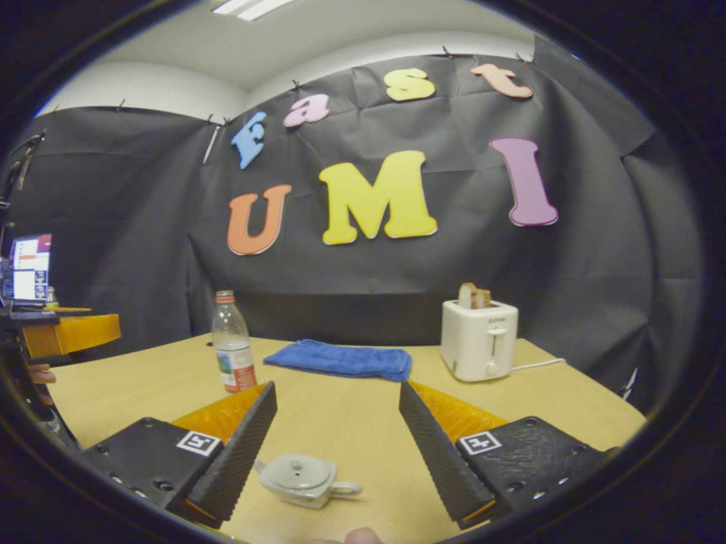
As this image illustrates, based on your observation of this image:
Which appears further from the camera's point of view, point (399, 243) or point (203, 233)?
point (203, 233)

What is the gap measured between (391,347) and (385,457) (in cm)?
46.0

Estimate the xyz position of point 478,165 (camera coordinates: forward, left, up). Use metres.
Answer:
(0.575, -0.335, 0.344)

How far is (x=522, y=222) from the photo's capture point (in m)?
0.518

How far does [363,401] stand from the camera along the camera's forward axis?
0.365 metres

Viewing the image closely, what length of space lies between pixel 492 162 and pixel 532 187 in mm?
139

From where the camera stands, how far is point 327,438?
25.3cm

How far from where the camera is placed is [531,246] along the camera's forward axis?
20.56 inches

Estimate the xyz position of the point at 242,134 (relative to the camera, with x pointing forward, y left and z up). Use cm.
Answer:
(101.5, 64.1, 88.1)

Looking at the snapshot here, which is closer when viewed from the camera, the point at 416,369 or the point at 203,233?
the point at 416,369

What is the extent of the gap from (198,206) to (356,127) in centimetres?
89.7

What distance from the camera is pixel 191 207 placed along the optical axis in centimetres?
97.1

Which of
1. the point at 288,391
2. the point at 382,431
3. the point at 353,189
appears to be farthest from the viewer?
the point at 353,189

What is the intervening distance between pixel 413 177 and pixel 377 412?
67.6 centimetres

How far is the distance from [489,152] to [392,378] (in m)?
0.715

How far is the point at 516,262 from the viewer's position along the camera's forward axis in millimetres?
547

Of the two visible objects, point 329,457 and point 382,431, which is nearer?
point 329,457

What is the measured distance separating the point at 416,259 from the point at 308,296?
355 mm

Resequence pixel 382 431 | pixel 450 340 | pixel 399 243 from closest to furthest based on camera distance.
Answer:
pixel 382 431 < pixel 450 340 < pixel 399 243

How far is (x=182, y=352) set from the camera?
0.545 metres

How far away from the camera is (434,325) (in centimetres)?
63.7

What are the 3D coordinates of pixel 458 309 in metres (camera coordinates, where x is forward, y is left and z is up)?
(0.460, -0.195, -0.085)

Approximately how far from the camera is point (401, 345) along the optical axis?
670mm
